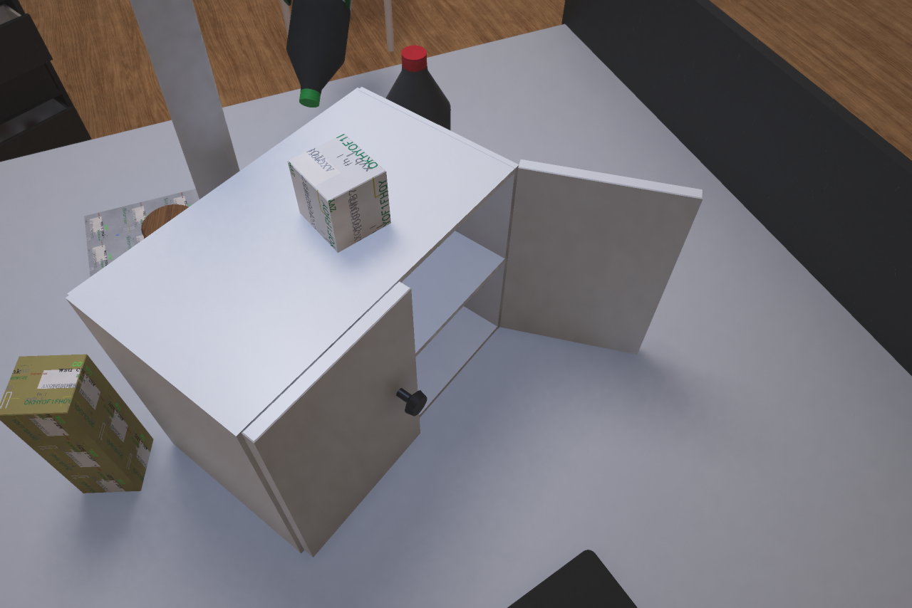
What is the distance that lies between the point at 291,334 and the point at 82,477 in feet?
1.21

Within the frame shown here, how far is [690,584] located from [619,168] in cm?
67.1

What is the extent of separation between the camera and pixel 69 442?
0.68 meters

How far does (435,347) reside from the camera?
0.91 metres

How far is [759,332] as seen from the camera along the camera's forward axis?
938 mm

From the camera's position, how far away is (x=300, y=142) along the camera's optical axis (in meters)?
0.72

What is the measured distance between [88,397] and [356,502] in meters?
0.30

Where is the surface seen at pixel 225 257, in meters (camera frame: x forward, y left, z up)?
(0.621, 0.213, 0.043)

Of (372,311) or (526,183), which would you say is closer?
(372,311)

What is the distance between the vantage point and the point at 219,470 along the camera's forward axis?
0.71 m

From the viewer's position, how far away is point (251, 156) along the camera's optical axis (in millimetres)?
1142

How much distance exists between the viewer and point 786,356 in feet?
3.00

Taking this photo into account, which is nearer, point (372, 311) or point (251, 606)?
point (372, 311)

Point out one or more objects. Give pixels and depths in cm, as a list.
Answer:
- box [340, 191]: 58.0 cm

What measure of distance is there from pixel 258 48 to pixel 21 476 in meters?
2.26

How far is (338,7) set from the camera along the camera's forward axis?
1.00m

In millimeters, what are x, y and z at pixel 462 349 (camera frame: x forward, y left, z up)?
(905, -8, -62)

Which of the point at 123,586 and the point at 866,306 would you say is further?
the point at 866,306
